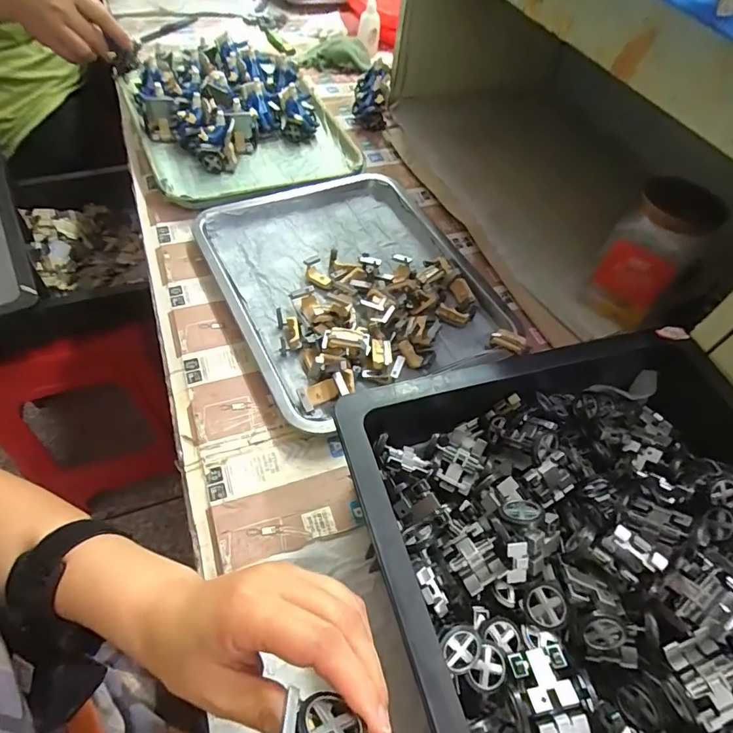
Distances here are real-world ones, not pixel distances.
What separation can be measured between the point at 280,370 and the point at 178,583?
219 mm

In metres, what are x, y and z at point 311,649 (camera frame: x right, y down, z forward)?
(-0.022, 0.115, 0.192)

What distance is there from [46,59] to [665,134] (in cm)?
101.9

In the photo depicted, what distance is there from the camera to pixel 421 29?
675 millimetres

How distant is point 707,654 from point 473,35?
78.4 cm

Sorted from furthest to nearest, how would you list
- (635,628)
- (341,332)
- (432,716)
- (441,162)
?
(441,162) > (341,332) > (635,628) > (432,716)

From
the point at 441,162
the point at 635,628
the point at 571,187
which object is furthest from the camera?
the point at 441,162

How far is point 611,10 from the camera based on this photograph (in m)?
0.383

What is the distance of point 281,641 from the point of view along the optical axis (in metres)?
0.194

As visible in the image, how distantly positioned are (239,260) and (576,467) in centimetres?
39.2

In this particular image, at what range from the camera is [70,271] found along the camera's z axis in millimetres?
770

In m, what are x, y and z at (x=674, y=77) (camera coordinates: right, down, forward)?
(0.233, -0.219, 0.358)

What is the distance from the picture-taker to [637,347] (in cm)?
38.9

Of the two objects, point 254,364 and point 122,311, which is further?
point 122,311

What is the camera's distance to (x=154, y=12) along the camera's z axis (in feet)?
2.859

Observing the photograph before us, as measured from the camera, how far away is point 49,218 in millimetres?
811

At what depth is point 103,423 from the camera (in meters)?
1.200

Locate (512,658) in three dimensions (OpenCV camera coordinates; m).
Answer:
(0.087, 0.175, 0.283)

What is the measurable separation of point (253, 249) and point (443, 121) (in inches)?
14.33

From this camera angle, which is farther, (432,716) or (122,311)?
(122,311)

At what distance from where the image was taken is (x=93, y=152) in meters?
1.099

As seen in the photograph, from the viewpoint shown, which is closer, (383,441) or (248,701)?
(248,701)

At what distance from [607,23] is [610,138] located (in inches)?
6.79
